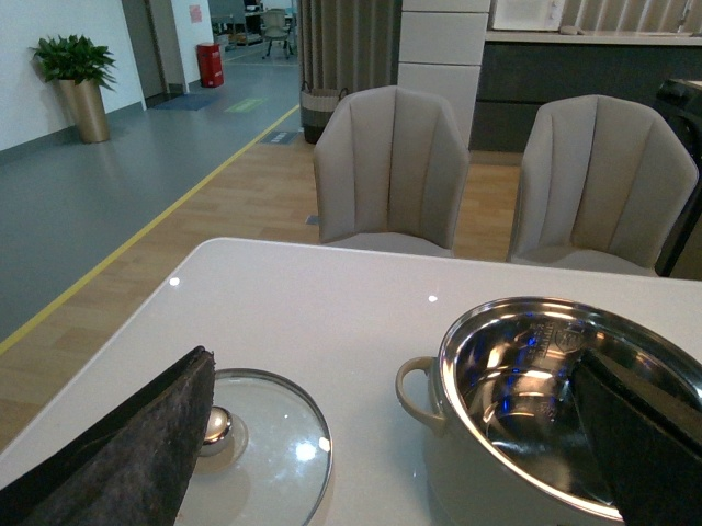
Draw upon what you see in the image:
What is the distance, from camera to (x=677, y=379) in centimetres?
38.0

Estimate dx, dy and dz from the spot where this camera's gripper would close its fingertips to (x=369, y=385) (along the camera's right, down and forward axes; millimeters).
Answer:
(16, 124, 450)

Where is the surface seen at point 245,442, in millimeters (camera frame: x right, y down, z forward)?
(-107, 177, 449)

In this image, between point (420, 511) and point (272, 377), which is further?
point (272, 377)

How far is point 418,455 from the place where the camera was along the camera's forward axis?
0.464m

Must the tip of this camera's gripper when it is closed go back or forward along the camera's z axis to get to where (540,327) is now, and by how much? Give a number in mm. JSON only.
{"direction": "forward", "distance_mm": 356}

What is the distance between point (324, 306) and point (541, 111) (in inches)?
38.69

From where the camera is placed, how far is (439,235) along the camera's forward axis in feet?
4.753

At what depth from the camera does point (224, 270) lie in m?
0.792

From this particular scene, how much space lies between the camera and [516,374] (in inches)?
18.54

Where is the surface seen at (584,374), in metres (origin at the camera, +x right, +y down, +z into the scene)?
(0.052, 0.023, 0.097)

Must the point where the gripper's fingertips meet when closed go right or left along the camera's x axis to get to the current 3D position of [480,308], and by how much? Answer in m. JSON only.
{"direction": "right", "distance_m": 0.126}

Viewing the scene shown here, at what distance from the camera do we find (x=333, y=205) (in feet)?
4.741

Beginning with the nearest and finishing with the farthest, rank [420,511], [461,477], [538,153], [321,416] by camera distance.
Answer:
1. [461,477]
2. [420,511]
3. [321,416]
4. [538,153]

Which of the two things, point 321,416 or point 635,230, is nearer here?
point 321,416

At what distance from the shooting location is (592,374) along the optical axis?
0.093 meters

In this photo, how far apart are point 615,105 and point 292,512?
134.2 centimetres

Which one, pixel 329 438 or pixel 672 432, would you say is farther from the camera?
pixel 329 438

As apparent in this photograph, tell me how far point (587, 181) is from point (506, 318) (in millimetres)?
1098

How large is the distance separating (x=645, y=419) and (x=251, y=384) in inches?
20.11

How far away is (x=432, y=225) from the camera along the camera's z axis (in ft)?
4.769

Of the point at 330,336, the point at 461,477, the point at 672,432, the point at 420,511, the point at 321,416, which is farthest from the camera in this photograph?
the point at 330,336

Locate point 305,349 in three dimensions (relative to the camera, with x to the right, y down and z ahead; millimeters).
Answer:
(-62, 111, 614)

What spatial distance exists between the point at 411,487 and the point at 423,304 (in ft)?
1.050

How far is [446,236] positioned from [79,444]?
1414 mm

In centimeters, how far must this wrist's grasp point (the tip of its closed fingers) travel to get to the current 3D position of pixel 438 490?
35.7

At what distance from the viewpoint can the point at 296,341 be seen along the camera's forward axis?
2.060 ft
